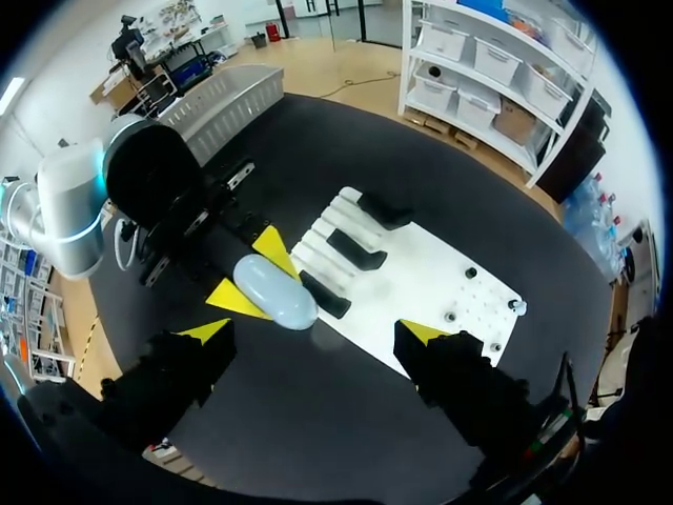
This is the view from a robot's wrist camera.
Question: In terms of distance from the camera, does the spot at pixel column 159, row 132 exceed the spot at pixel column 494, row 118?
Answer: No.

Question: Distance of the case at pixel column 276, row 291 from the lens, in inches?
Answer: 4.3

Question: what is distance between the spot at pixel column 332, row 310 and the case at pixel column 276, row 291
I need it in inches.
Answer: 4.4

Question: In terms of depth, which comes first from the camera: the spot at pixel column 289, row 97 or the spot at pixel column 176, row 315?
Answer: spot at pixel column 176, row 315

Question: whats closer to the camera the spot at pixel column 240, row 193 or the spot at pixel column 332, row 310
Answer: spot at pixel column 332, row 310

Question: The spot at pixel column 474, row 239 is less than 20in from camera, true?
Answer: Yes.

